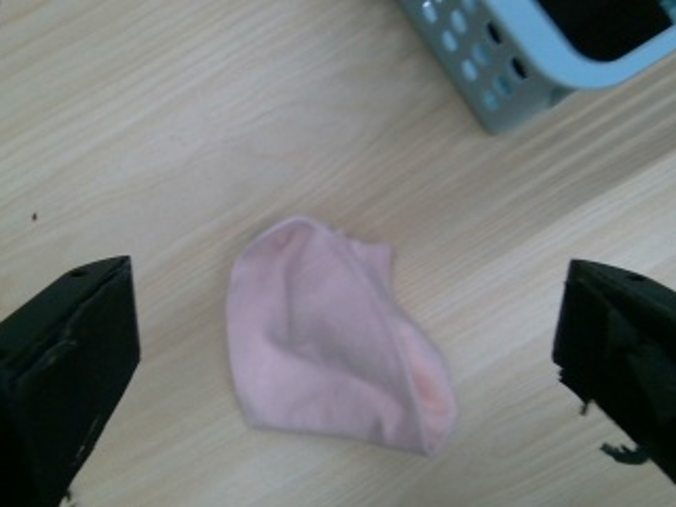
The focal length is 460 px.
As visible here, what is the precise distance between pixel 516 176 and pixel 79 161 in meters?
0.21

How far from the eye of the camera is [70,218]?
0.698 feet

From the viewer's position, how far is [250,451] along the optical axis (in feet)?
0.69

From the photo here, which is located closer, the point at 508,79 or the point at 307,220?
the point at 508,79

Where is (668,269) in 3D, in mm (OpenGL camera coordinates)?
(148, -7, -217)

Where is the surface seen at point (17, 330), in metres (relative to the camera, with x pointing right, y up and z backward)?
(-0.046, -0.011, -0.062)

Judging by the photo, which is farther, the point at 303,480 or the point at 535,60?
the point at 303,480

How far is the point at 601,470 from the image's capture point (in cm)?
21.4

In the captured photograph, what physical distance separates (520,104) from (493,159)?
0.04m

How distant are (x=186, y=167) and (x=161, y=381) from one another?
0.336 ft

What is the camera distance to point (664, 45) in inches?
5.27

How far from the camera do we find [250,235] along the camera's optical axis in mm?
215

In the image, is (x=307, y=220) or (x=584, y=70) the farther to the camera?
(x=307, y=220)

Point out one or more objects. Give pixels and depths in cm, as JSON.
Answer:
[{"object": "pink cloth", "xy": [332, 339], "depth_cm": 19.2}]

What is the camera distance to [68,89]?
214mm

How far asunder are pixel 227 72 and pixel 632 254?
0.21 m

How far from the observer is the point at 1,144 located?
21.3 centimetres

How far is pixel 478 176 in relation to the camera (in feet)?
0.71
